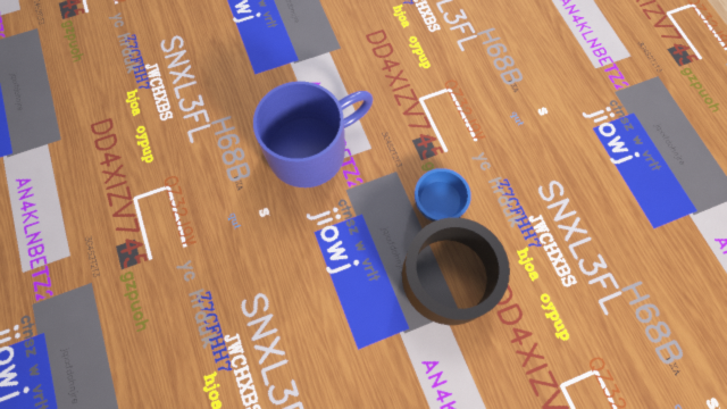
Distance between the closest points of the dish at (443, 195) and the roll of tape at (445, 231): 5 millimetres
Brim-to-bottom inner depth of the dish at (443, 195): 18 millimetres
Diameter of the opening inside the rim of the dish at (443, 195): 51 millimetres
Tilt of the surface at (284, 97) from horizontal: 90°
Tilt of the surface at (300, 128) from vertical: 90°
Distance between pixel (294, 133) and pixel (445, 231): 200 millimetres
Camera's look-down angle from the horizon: 71°
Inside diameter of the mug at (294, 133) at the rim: 81 millimetres
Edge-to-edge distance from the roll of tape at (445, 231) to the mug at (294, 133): 112 millimetres
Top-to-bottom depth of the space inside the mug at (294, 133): 67 millimetres
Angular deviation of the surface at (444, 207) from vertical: 90°
